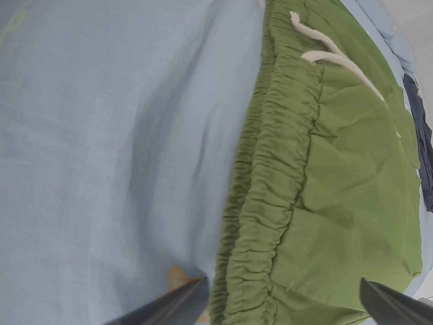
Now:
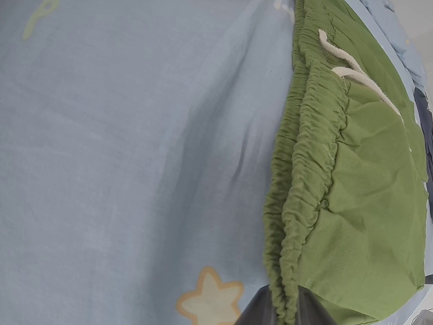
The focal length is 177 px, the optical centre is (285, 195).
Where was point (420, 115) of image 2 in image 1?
[411, 102]
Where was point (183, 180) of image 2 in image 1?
[136, 183]
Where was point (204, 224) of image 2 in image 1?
[162, 227]
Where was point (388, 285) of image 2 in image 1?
[379, 280]
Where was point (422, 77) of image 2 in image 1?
[412, 63]
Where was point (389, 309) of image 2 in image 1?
hidden
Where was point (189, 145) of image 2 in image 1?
[142, 144]
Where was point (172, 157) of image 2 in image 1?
[125, 159]
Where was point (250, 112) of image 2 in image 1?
[210, 103]
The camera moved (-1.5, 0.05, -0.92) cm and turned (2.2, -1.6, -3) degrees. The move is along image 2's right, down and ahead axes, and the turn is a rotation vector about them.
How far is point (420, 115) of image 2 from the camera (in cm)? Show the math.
Match in image 1: (411, 102)
Lens distortion: too large to triangulate
Depth by eye ≈ 53.0 cm
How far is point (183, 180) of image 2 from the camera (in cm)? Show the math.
Match in image 1: (136, 183)
Lens distortion: too large to triangulate
Depth by eye ≈ 7.2 cm
